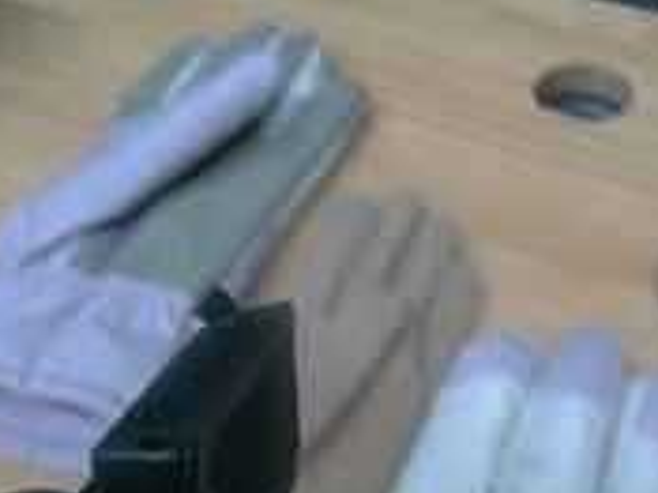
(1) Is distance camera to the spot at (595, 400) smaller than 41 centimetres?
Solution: yes
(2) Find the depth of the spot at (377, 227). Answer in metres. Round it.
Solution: approx. 0.35 metres
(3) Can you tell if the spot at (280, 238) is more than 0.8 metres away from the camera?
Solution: no
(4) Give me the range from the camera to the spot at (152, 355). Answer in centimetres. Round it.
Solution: approx. 29 centimetres
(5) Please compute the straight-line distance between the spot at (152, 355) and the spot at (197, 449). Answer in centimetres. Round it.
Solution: approx. 22 centimetres
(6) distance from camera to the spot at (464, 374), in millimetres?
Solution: approx. 261 millimetres
